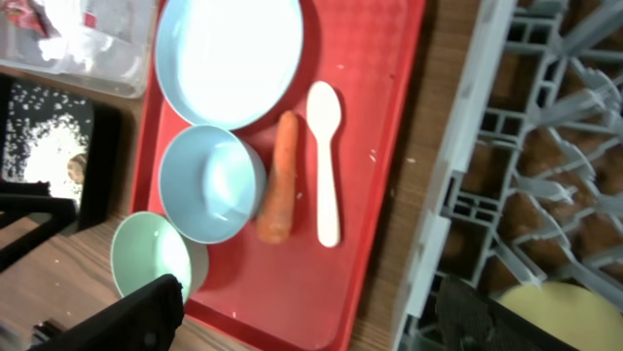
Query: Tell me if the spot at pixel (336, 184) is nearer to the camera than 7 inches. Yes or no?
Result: No.
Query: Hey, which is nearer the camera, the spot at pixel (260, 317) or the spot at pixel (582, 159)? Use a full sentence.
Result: In this photo, of the spot at pixel (260, 317) and the spot at pixel (582, 159), the one closer to the camera is the spot at pixel (582, 159).
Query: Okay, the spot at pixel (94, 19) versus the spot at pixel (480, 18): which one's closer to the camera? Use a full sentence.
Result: Weighing the spot at pixel (94, 19) against the spot at pixel (480, 18) for camera distance, the nearer is the spot at pixel (480, 18).
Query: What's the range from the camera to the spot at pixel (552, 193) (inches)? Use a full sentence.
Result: The range from the camera to the spot at pixel (552, 193) is 7.6 inches.
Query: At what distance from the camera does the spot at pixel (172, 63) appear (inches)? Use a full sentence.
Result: Relative to the camera, the spot at pixel (172, 63) sits at a depth of 14.5 inches.
